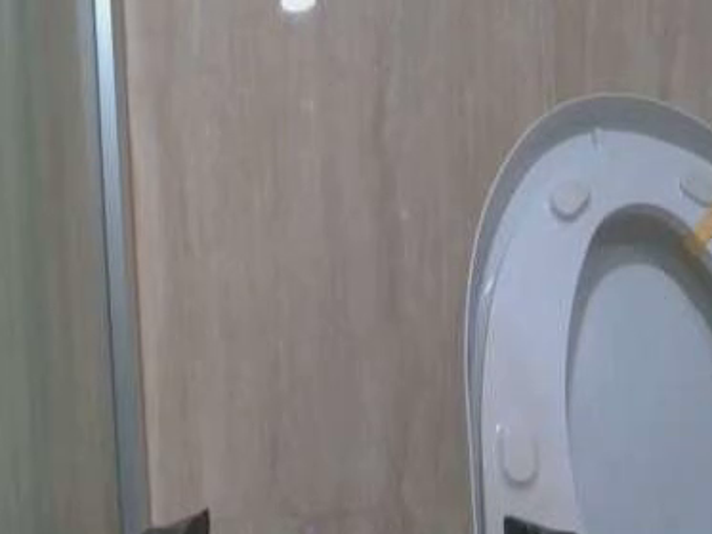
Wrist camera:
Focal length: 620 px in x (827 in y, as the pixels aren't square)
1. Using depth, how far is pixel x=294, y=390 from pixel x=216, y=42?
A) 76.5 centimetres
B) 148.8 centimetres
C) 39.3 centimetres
C) 39.3 centimetres
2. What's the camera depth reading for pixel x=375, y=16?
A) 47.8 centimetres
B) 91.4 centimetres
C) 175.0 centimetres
B) 91.4 centimetres
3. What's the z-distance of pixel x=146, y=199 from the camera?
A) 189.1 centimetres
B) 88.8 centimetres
B) 88.8 centimetres
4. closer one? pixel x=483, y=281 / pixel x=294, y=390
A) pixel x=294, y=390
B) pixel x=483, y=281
B) pixel x=483, y=281
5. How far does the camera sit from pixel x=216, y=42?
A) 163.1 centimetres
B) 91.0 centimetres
B) 91.0 centimetres
